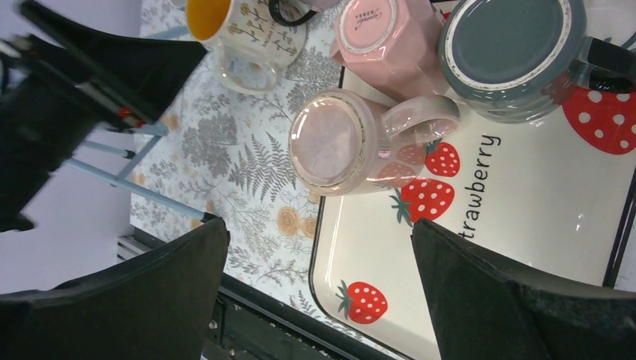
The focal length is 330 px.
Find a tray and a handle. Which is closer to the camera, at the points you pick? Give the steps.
Tray: at (539, 184), depth ≈ 26.6 cm
Handle: at (420, 120), depth ≈ 23.3 cm
Compare the depths: 23.3 < 26.6
Answer: handle
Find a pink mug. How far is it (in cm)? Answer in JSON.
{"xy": [387, 29], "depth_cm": 22.4}
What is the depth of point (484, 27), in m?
0.211
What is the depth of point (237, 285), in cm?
51.1
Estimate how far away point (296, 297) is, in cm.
43.2
